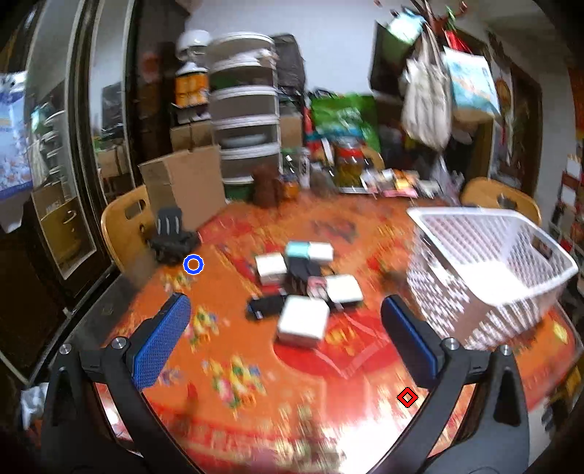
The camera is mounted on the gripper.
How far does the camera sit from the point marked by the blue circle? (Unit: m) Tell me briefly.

About 0.492 metres.

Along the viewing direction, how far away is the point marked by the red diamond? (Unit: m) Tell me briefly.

0.198 metres or so.

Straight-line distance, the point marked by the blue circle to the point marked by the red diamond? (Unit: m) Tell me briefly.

Best guess: 0.492 metres.

